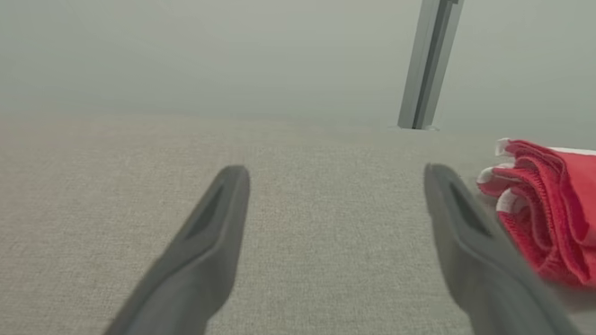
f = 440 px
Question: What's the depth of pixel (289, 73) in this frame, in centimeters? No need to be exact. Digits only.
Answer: 76

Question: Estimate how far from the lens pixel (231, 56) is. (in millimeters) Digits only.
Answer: 737

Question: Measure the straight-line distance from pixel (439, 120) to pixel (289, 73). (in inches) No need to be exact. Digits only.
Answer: 12

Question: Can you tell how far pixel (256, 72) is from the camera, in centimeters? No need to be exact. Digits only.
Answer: 75

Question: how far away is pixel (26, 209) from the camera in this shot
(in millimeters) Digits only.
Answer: 328

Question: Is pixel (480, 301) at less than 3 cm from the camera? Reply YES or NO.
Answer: NO

